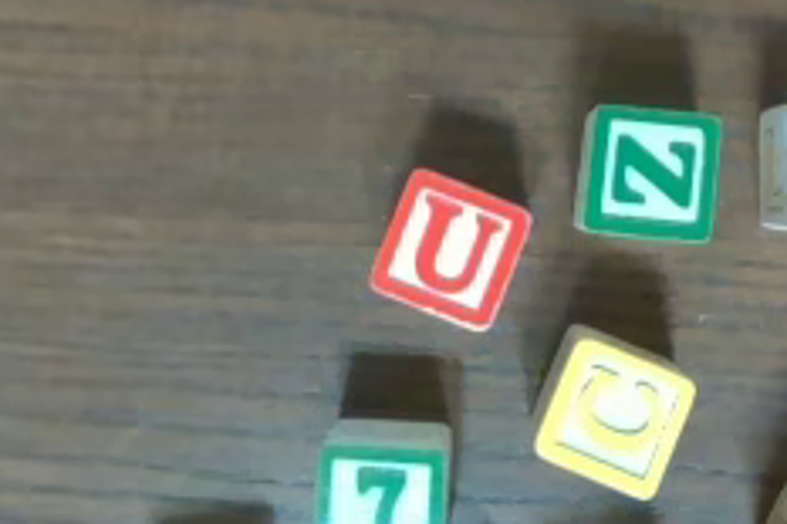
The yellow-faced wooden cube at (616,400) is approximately thirty-three millimetres in width.
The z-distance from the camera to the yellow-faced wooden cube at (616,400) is two hundred fifty-four millimetres.
